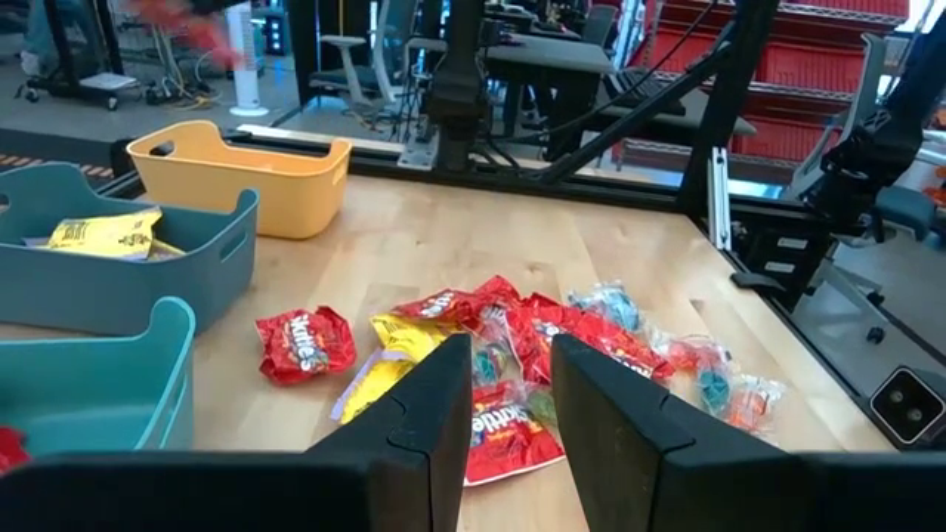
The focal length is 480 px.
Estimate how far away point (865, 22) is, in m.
2.56
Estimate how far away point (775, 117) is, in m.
2.81
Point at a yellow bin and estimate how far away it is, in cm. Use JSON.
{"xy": [195, 178], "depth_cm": 46.5}
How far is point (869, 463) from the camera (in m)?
0.04
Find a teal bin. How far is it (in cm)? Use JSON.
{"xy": [67, 290], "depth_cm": 31.7}
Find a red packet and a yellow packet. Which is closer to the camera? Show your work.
Red packet: at (306, 340), depth ≈ 35.1 cm
Yellow packet: at (116, 237), depth ≈ 39.5 cm
Depths: 35.1 < 39.5
Closer to the camera: red packet
